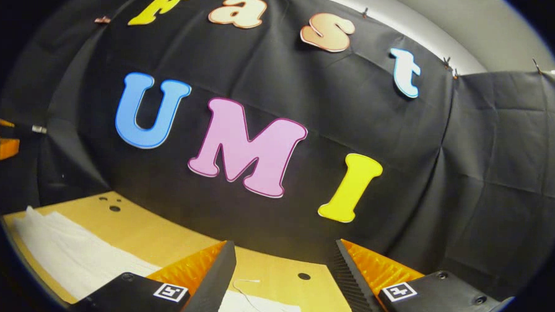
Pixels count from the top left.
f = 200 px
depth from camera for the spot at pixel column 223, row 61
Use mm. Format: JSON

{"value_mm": 644}

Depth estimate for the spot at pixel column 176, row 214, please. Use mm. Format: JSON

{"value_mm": 738}

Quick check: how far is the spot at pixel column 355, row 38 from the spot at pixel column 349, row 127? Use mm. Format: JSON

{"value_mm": 441}

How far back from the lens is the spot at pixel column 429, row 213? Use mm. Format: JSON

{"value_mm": 701}

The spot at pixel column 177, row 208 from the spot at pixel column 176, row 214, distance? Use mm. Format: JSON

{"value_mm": 35}

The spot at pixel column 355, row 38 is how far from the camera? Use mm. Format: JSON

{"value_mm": 642}

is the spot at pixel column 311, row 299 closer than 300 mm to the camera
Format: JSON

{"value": false}

